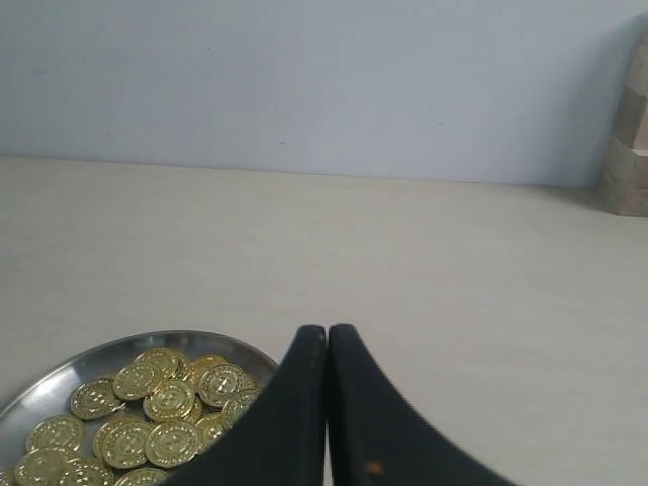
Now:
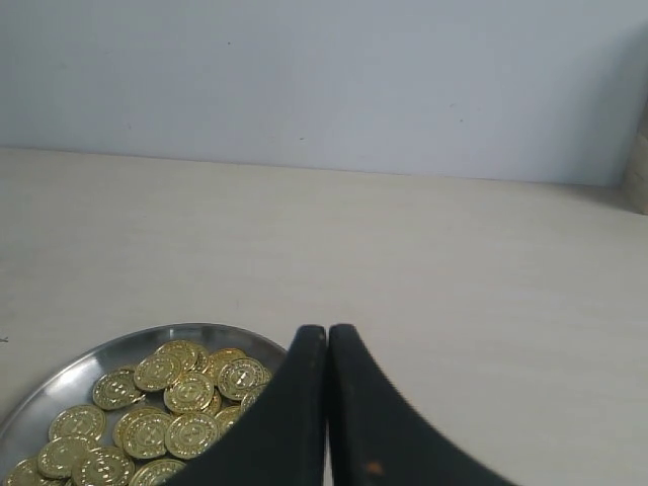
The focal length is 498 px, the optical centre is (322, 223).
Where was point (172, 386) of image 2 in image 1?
[152, 394]
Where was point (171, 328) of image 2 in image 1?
[151, 336]
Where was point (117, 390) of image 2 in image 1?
[96, 399]
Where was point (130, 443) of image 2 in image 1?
[109, 453]
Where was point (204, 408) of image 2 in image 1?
[184, 416]
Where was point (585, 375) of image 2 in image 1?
[564, 373]
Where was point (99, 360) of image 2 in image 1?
[77, 370]
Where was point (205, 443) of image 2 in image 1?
[185, 451]
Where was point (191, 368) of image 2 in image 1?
[172, 375]
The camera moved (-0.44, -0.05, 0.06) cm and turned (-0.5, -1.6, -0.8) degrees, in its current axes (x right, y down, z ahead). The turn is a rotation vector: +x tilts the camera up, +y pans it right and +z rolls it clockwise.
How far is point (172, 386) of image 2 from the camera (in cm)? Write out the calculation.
In image 1: (152, 394)
Lens distortion: small
With the camera's turn undone = (152, 394) rotated by (0.5, 1.6, 0.8) degrees = (166, 385)
Shift in x = 166 - 172 = -6 px, too small to triangulate
Depth by eye ≈ 35.9 cm
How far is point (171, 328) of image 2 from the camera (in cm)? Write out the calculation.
In image 1: (151, 336)
Lens distortion: small
With the camera's turn undone = (151, 336) rotated by (0.5, 1.6, 0.8) degrees = (165, 328)
Shift in x = 165 - 171 = -6 px, too small to triangulate
Depth by eye ≈ 41.2 cm
